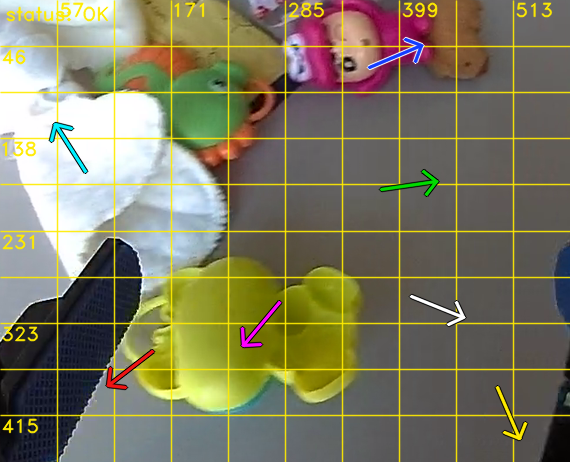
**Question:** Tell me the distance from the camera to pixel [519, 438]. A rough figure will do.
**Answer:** 7 in.

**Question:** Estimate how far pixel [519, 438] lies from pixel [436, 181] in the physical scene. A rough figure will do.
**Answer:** 4 in.

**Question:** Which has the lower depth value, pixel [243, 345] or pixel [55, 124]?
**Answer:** Pixel [243, 345].

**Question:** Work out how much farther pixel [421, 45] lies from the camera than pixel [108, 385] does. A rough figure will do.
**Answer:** 2 in.

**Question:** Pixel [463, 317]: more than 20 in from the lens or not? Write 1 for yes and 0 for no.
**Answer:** 0

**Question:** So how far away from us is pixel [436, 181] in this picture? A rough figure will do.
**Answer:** 9 in.

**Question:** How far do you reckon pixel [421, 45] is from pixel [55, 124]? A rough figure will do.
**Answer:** 6 in.

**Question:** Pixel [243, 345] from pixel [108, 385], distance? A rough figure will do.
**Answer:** 2 in.

